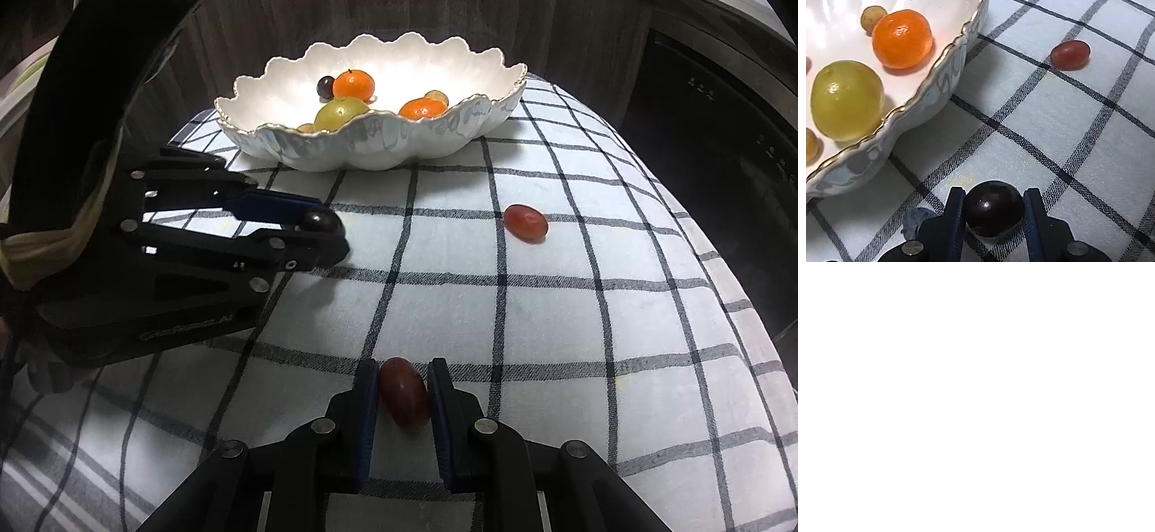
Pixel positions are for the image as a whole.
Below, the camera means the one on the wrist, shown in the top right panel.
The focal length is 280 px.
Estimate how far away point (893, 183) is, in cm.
15.4
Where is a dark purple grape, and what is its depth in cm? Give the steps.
Pixel: (994, 209)
Opposite edges: (976, 185), (1008, 230)
Size in the image = √((1008 - 976)² + (230 - 185)²) = 55 px
Actual size ≈ 2.4 cm
Depth = focal length × actual size / size in the image = 280 × 2.4 / 55 = 12.2 cm
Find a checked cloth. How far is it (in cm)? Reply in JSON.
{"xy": [1134, 98], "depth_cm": 17.2}
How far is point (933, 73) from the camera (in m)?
0.10
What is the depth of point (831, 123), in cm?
13.4
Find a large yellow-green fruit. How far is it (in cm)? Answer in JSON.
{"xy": [846, 100], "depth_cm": 13.5}
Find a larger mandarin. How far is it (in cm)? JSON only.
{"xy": [902, 38], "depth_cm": 17.4}
